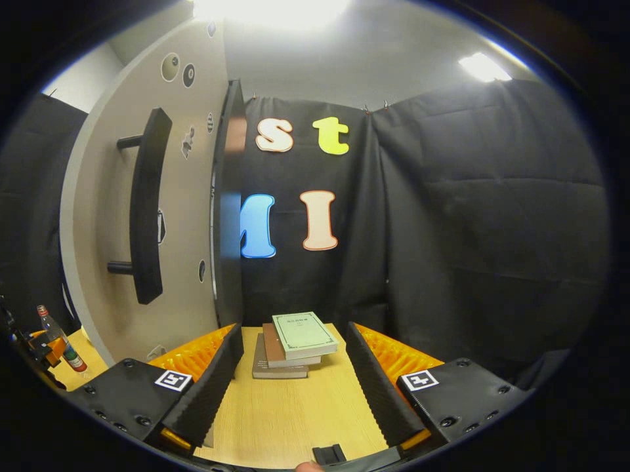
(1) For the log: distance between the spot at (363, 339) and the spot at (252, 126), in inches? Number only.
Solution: 42.0
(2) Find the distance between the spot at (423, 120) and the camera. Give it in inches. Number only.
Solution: 28.0
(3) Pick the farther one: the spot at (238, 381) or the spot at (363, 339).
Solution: spot at (238, 381)
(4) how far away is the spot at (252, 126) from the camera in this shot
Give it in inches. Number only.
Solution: 34.0
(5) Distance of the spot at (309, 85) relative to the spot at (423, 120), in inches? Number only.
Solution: 29.4
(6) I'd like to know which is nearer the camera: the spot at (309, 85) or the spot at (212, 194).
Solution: spot at (212, 194)
